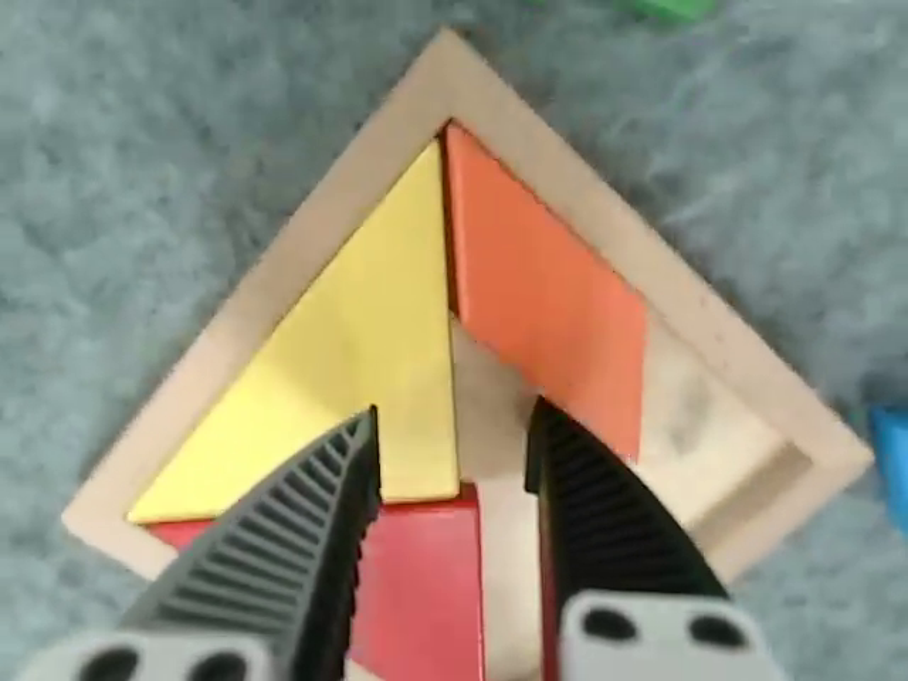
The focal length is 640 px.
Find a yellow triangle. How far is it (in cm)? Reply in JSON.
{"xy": [341, 371], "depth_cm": 11.7}
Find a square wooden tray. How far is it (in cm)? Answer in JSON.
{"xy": [710, 328], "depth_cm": 11.8}
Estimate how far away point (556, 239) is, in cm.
11.2
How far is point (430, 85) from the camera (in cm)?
10.2
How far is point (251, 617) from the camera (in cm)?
7.7
